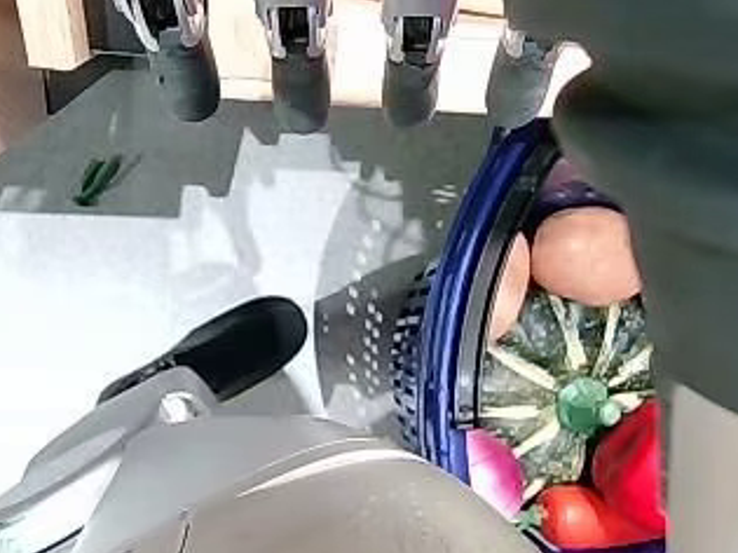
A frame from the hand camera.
Query: Now determine: the surface at (1, 549) or the surface at (322, 111), which is farther from the camera?
Result: the surface at (1, 549)
Query: Can you measure the surface at (1, 549) to the surface at (31, 392)? No need to be exact.
Result: 43 cm
Query: Say the depth of the surface at (132, 167). No need to be exact.
Result: 67 cm
Query: How far off is the surface at (113, 240) from whoever took this picture? No need to be exact.
Result: 67 cm
Query: Q: distance between the surface at (322, 111) and the surface at (113, 240)? No need to be exact.
Result: 53 cm
Query: Estimate depth: the surface at (31, 392). No need to be exact.
Result: 66 cm
Query: How far is the surface at (3, 111) from where the picture was taken? No need to be exact.
Result: 33 cm
